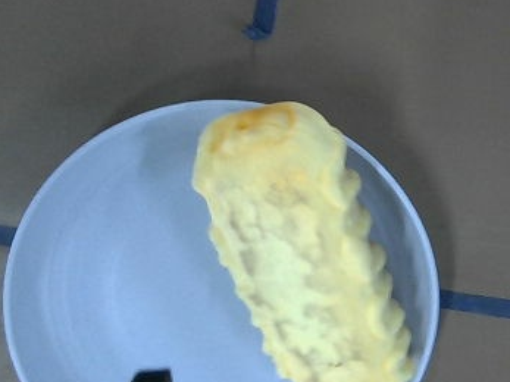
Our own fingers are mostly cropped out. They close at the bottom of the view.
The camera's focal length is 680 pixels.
1. What is the forward (approach-axis) distance from the jaw tips to the plate seen at <119, 291>, in inches?
~6.6 inches
2. Gripper needs to go left or right to reach the plate seen at <119, 291>?
left
